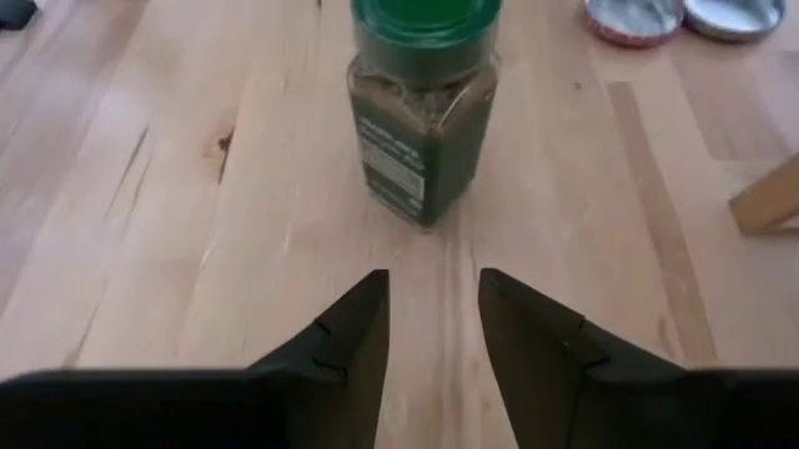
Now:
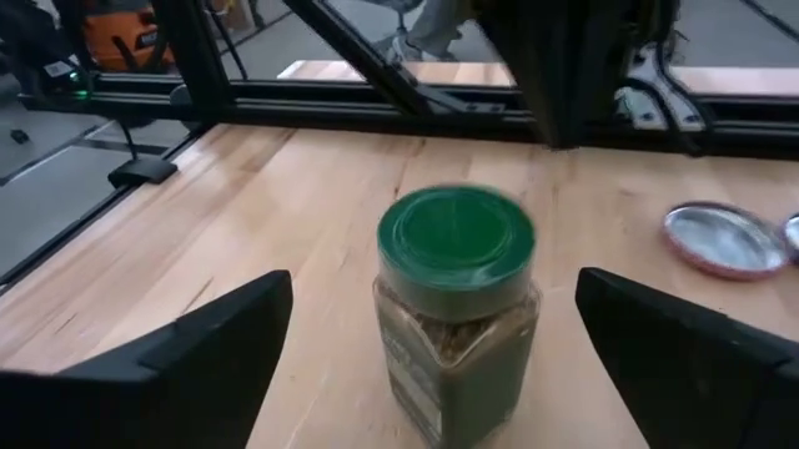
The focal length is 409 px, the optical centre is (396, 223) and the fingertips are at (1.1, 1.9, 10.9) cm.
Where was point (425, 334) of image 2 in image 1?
[406, 107]
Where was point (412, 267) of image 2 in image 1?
[395, 34]
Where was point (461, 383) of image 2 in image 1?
[441, 145]
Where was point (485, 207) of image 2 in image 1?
out of view
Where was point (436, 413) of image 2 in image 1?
[418, 181]
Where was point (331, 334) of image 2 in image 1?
[294, 156]
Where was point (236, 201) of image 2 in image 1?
[132, 46]
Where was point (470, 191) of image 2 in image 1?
out of view
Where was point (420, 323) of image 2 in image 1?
[401, 98]
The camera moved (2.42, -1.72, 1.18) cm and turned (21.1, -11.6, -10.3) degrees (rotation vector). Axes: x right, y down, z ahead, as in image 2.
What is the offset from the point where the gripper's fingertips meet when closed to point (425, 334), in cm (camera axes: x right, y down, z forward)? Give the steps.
Same point in image 1: (406, 107)
Lens distortion: small
With the camera's turn undone = (406, 107) rotated by (-21.1, 11.6, 10.3) degrees = (496, 271)
Parallax in x = 496 - 425 = 71 px
Pixels from centre = 496 - 396 = 100 px
Depth = (focal length * move right - pixels from centre * move ahead) / parallax = (409 * 2.42 - 100 * 1.18) / 71 = (989.78 - 118) / 71 = 871.78 / 71 = 12.3 cm
Right of the camera = (x - centre x) * depth / focal length = (425 - 396) * 12.3 / 409 = 0.9 cm
Down from the camera = (y - centre y) * depth / focal length = (334 - 223) * 12.3 / 409 = 3.3 cm
From the fingertips = (right, down, depth) - fingertips = (0.9, 3.3, 12.3) - (1.1, 1.9, 10.9) = (-0.2, 1.4, 1.4) cm
Between the fingers? no
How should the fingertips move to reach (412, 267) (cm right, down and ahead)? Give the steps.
Same point in image 1: (395, 34)
Lens distortion: small
With the camera's turn undone = (395, 34) rotated by (-21.1, 11.6, 10.3) degrees = (495, 204)
Parallax in x = 495 - 412 = 83 px
Pixels from centre = 495 - 396 = 99 px
Depth = (focal length * move right - pixels from centre * move ahead) / parallax = (409 * 2.42 - 99 * 1.18) / 83 = (989.78 - 116.82) / 83 = 872.96 / 83 = 10.5 cm
Right of the camera = (x - centre x) * depth / focal length = (412 - 396) * 10.5 / 409 = 0.4 cm
Down from the camera = (y - centre y) * depth / focal length = (267 - 223) * 10.5 / 409 = 1.1 cm
From the fingertips = (right, down, depth) - fingertips = (0.4, 1.1, 10.5) - (1.1, 1.9, 10.9) = (-0.7, -0.8, -0.4) cm
Between the fingers? yes
